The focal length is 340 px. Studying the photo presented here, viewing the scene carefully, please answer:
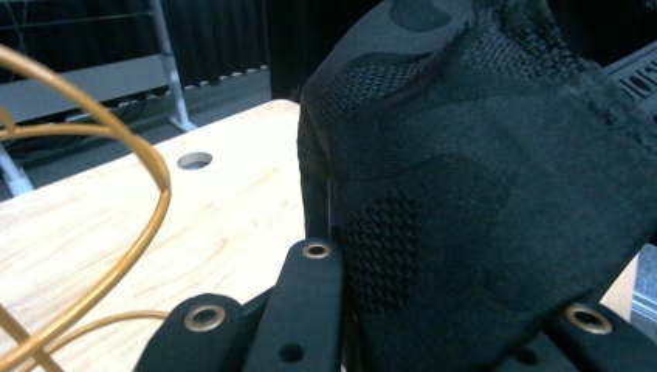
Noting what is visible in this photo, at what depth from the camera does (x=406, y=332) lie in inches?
2.52

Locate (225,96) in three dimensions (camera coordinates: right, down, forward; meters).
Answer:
(-0.691, -0.598, 2.244)

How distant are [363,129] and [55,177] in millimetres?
1848

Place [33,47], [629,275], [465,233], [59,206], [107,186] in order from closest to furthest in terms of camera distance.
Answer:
[465,233] → [629,275] → [59,206] → [107,186] → [33,47]

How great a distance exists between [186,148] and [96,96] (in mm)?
1323

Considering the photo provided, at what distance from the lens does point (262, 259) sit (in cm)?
34.6

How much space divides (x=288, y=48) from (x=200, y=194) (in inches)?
49.17

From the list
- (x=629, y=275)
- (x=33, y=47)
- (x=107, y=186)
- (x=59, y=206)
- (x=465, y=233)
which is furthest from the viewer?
(x=33, y=47)

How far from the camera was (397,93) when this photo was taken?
2.78 inches

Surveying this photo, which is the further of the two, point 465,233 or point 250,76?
point 250,76

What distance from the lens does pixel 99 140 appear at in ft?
5.700

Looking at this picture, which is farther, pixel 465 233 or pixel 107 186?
pixel 107 186

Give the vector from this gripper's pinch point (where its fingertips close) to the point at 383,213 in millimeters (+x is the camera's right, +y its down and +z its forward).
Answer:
(2, -2, -45)

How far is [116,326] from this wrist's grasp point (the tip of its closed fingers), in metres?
0.277

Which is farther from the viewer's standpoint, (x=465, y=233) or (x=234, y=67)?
(x=234, y=67)

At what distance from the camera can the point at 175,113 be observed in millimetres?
1991

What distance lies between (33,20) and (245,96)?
3.591 feet

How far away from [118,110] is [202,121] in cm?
50.2

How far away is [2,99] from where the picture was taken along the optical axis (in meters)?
1.275

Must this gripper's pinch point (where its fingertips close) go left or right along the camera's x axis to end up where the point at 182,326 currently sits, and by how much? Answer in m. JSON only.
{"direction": "left", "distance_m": 0.035}

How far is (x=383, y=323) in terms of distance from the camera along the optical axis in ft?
0.220

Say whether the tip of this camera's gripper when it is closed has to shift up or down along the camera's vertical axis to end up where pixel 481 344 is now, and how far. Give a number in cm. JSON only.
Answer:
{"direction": "down", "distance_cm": 1.9}

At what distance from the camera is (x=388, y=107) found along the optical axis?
0.070 meters

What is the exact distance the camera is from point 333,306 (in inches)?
2.42

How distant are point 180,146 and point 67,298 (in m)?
0.275

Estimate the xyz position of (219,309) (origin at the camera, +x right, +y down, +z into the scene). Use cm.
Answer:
(-2.1, 2.3, 6.3)

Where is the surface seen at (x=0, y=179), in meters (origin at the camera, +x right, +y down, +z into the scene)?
(-1.401, -0.032, 1.428)
